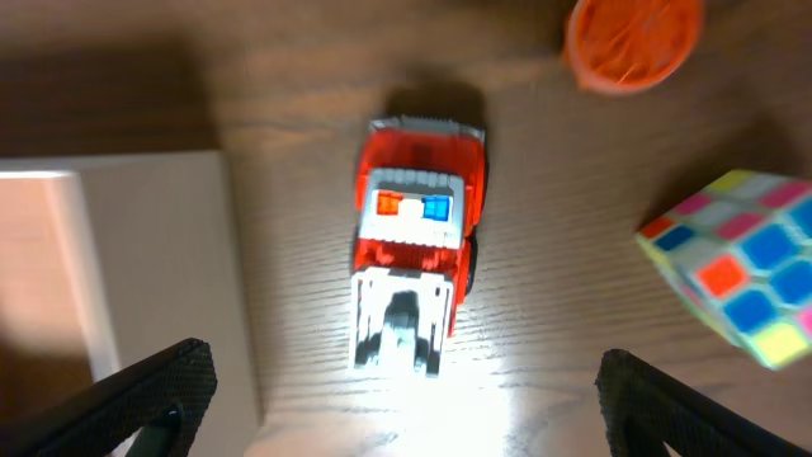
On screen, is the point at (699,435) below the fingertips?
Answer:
Yes.
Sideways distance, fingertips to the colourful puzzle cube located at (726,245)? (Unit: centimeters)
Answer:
12.8 centimeters right.
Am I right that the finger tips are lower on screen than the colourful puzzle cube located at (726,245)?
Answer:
Yes.
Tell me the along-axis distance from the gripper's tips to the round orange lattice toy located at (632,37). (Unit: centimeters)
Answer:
12.1 centimeters.
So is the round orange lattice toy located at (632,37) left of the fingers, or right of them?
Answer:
Right.
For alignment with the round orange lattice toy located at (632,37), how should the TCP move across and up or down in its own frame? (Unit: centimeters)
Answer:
9.8 centimeters right, 7.2 centimeters up.
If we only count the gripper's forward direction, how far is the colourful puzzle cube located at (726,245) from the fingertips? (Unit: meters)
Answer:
0.073 meters.
